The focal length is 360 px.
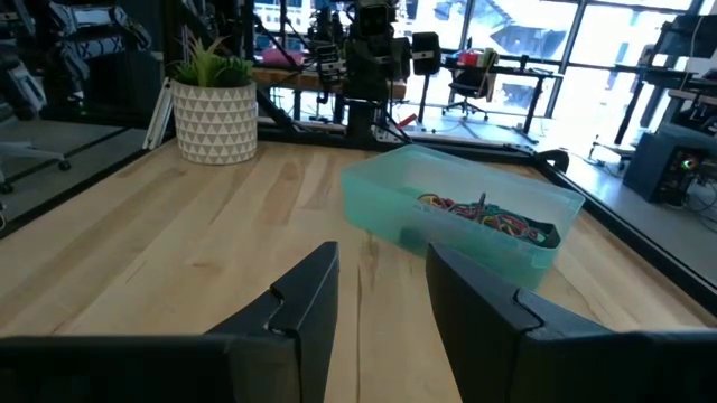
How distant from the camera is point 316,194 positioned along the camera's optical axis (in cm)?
53.3

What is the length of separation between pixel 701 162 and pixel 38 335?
3956mm

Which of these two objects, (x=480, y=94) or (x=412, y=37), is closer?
(x=412, y=37)

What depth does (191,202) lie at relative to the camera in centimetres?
47.3

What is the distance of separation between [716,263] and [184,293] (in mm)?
3000

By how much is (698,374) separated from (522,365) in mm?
27

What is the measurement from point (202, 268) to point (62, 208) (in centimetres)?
21.9

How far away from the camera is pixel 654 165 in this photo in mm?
2992

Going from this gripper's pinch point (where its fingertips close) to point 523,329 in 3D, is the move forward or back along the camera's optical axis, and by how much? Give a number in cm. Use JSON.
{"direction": "back", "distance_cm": 4.9}

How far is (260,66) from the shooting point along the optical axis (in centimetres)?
174.1

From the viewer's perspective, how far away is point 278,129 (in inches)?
29.39

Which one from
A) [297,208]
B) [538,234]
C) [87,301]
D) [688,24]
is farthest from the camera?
[688,24]

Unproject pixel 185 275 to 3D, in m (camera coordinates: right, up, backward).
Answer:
(-0.161, -0.071, -0.341)

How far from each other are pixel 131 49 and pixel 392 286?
85.2cm

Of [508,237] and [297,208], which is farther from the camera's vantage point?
[297,208]

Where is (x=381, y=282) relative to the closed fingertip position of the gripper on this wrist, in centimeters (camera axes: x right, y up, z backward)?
(1.4, -6.3, -25.1)

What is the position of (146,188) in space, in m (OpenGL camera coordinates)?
(-0.287, 0.016, -0.494)

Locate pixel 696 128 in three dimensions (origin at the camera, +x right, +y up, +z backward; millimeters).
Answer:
(2914, 617, -3094)

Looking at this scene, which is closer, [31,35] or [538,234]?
[538,234]

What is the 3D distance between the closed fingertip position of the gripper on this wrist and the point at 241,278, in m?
0.271

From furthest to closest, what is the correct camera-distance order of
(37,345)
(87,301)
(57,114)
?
(57,114)
(87,301)
(37,345)

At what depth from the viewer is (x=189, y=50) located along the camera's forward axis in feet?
2.184

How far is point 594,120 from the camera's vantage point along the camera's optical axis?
443.0cm

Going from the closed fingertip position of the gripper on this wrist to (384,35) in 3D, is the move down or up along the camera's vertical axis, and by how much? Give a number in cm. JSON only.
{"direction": "up", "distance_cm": 26.2}

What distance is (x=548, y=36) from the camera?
167.58 inches

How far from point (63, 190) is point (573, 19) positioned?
5099 millimetres

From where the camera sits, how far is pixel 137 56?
33.72 inches
